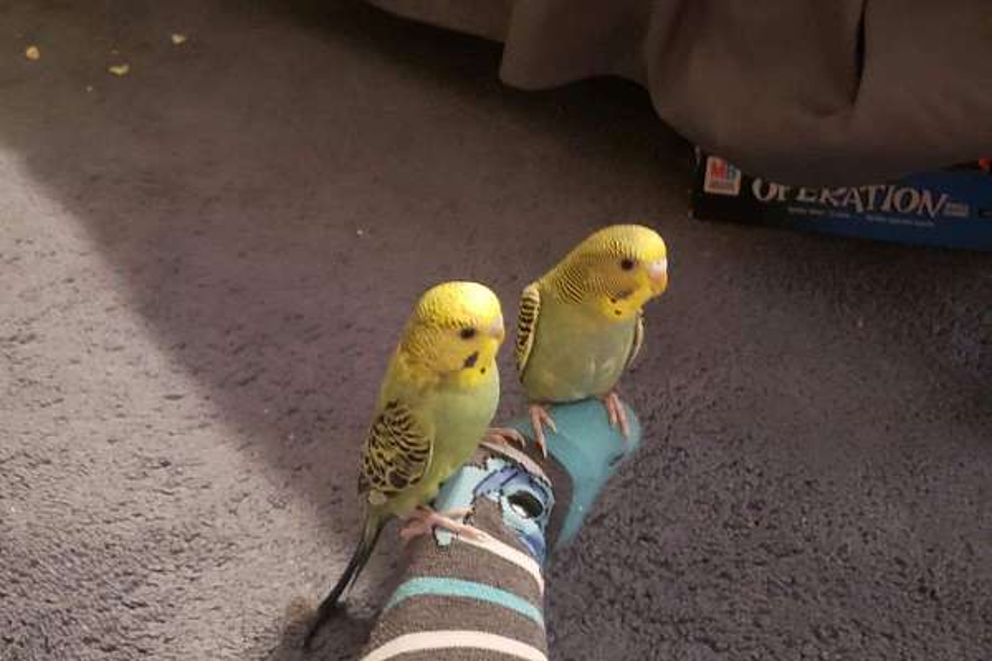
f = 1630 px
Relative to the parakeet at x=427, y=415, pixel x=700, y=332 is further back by 13 inches.
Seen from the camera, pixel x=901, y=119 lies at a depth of 37 inches.
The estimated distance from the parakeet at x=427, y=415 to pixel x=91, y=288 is 16 inches.
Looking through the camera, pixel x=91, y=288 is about 39 inches away.
